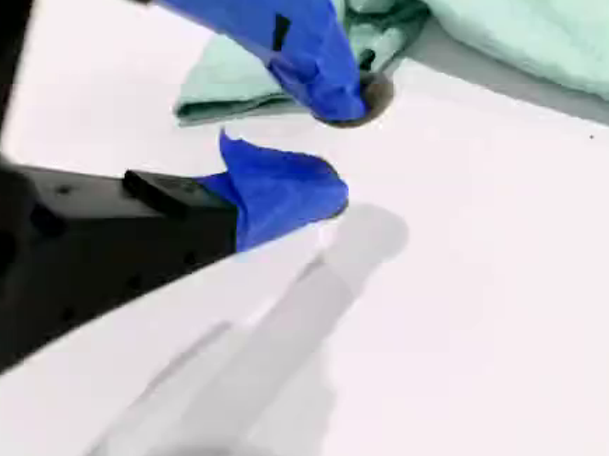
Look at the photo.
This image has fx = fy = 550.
[INFO] distance from camera to the point at (501,60): 14.9 centimeters.
[INFO] 3D dist the point at (559,273) to the point at (177,86): 14.2 centimeters.
[INFO] camera depth of the point at (473,122): 14.3 centimeters.
[INFO] less depth (the point at (559,273) vs the point at (186,129)): The point at (559,273).
[INFO] range to the point at (599,402): 9.8 centimeters.
[INFO] distance camera to the point at (177,86): 19.7 centimeters.
[INFO] camera-to-point at (307,137) distance: 16.6 centimeters.
